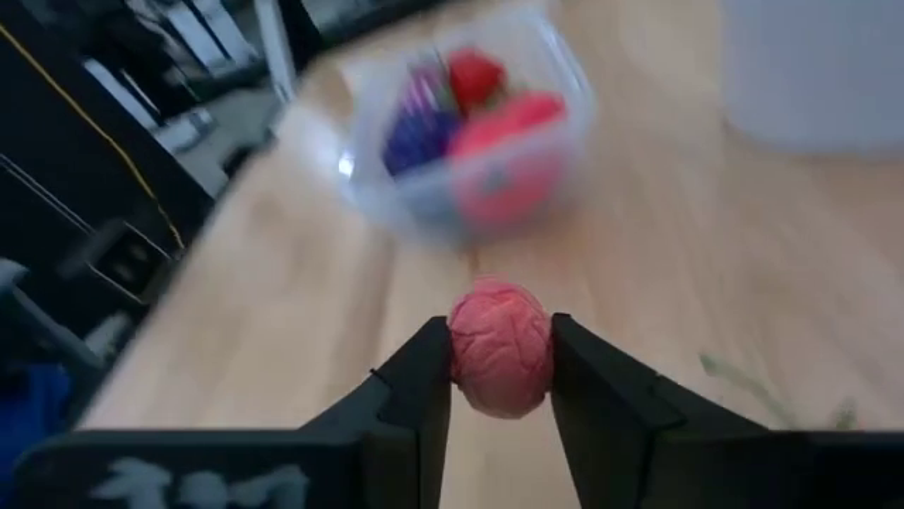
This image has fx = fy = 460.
Question: Is the small red strawberry @ 475,71's width under 2.2 in?
A) No
B) Yes
Answer: B

